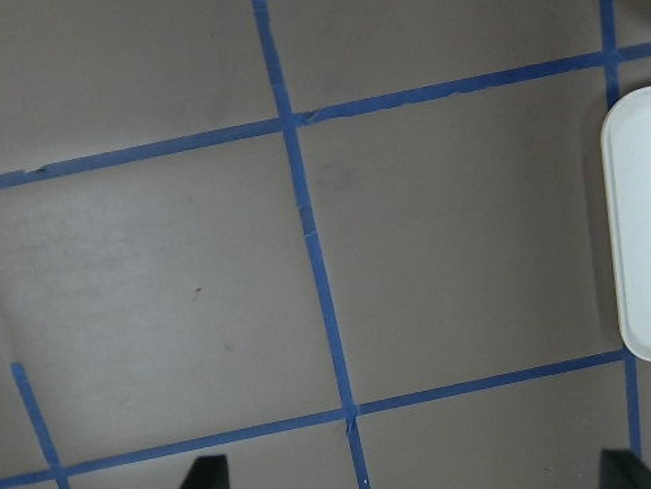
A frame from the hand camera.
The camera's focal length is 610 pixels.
[request] How far does the camera sit from the surface at x=253, y=142? Roughly is fine.
[reply] about 0.44 meters
[request] Looking at this photo, what's the depth of the surface at x=283, y=366? Roughly is fine.
[reply] about 0.49 meters
[request] How much distance separates the camera from the surface at x=1, y=165? Roughly is fine.
[reply] about 0.45 meters
[request] Is distance camera to the surface at x=381, y=329 smaller than 1 meter?
[reply] yes
[request] Tell me the distance from the camera to the surface at x=373, y=323. Roughly is fine.
[reply] about 0.48 meters
[request] Estimate how far from the lens the surface at x=576, y=71 is. Roughly is fine.
[reply] about 0.43 meters
[request] How far away from the viewer does the surface at x=380, y=97 sit? Roughly is fine.
[reply] about 0.43 meters
